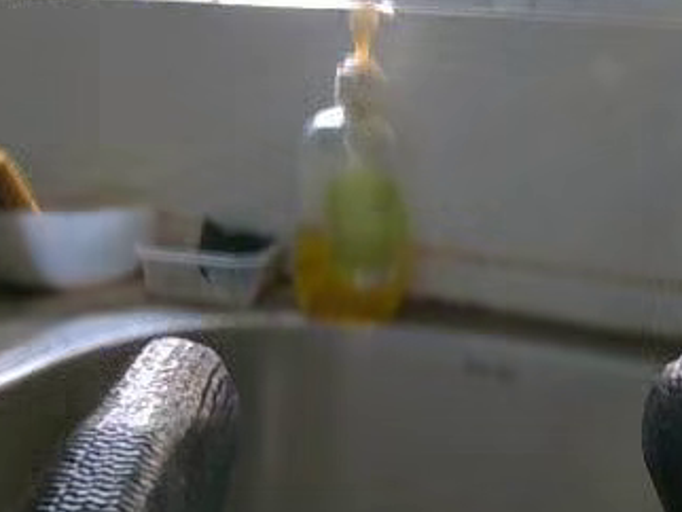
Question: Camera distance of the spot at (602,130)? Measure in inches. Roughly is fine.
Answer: 20in

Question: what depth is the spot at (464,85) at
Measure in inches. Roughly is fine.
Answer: 21in

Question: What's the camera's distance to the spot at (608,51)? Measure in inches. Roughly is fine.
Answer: 20in

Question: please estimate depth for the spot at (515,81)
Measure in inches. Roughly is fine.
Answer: 20in

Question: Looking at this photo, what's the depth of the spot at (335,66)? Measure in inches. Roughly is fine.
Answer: 22in

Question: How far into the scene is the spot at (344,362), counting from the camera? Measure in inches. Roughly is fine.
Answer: 20in

